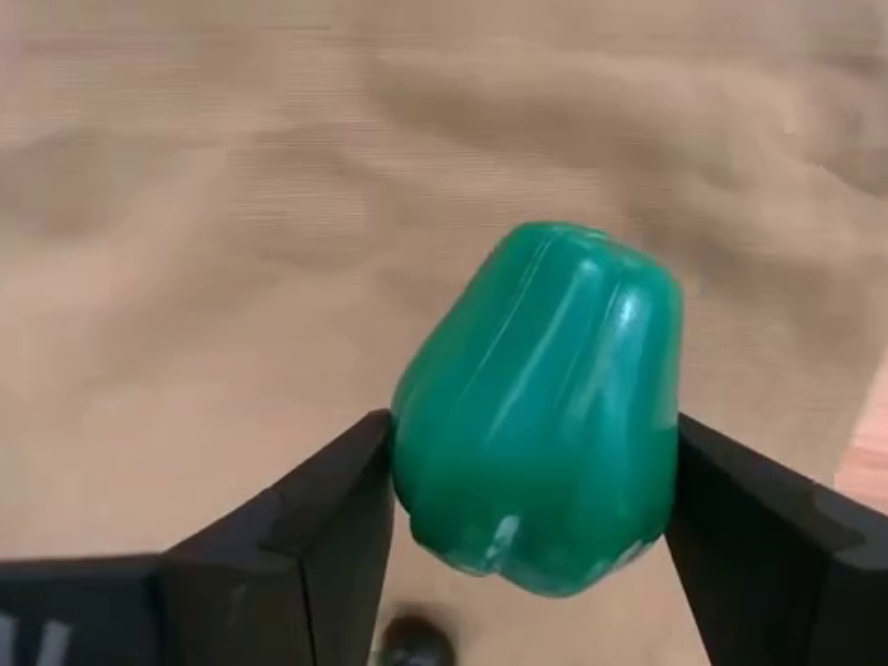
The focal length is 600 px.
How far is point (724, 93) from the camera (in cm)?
12.5
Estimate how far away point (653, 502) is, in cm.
8.7
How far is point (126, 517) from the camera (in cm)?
18.0
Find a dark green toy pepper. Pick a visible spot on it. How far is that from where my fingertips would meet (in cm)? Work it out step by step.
Where the fingertips would meet: at (534, 437), depth ≈ 10.9 cm
Dark green toy pepper: at (542, 407), depth ≈ 8.3 cm
Forward = object depth − fingertip depth = 8.3 − 10.9 = -2.6 cm
Right of the fingertips ≈ -0.1 cm
Down from the fingertips ≈ -0.8 cm
Distance = √(forward² + right² + down²) = √((-2.6)² + (-0.1)² + (-0.8)²) = 2.7 cm
